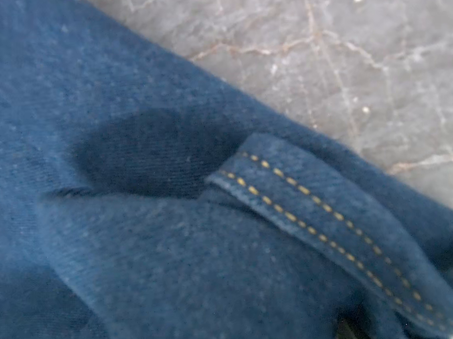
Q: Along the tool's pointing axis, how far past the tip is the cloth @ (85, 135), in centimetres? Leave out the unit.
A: 2.3
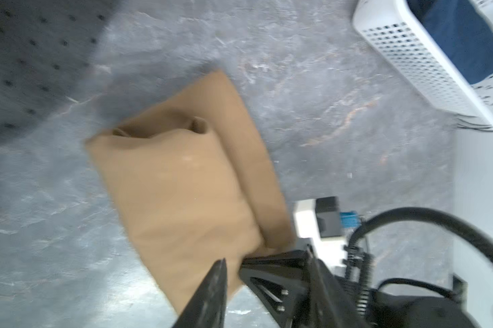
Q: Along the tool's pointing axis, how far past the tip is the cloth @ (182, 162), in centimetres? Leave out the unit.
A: 11.6
